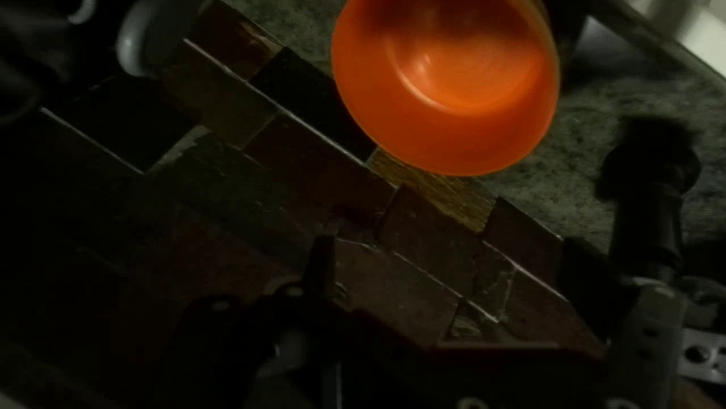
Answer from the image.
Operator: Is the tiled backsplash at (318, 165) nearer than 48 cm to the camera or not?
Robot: Yes.
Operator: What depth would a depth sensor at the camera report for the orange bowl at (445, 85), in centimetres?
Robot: 27.1 cm.
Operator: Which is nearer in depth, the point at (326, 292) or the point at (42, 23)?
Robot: The point at (326, 292).
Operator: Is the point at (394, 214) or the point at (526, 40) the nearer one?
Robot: The point at (526, 40).
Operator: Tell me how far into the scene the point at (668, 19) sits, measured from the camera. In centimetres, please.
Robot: 22.0 cm.
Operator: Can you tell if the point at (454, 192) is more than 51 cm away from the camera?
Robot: No.
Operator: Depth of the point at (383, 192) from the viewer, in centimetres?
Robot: 28.9 cm.
